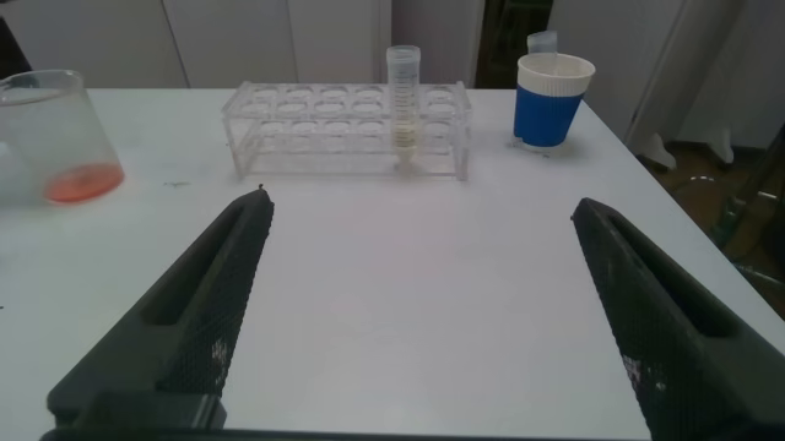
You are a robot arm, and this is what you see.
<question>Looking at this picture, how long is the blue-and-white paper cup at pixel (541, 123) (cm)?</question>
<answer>10.1 cm</answer>
